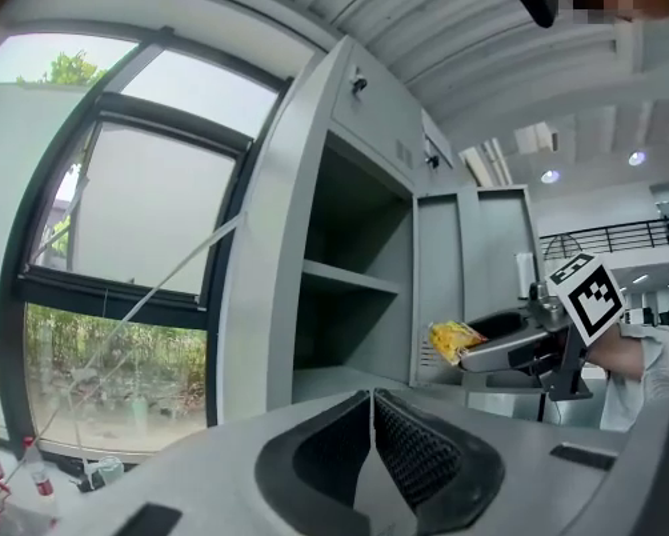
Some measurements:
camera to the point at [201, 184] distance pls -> The depth is 34.5 inches.
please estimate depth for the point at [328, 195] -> 20.0 inches.
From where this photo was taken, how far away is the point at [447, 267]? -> 14.4 inches or so.
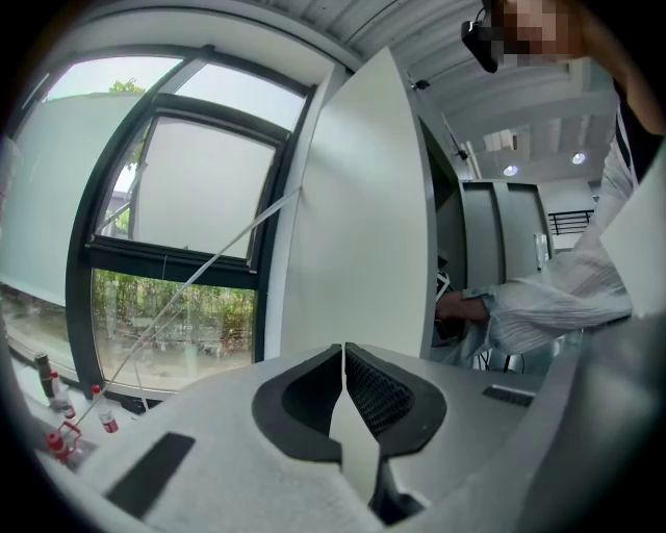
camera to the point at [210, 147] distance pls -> The depth is 22.9 inches.
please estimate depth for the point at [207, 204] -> 24.0 inches.
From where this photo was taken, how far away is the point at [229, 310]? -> 26.6 inches or so.
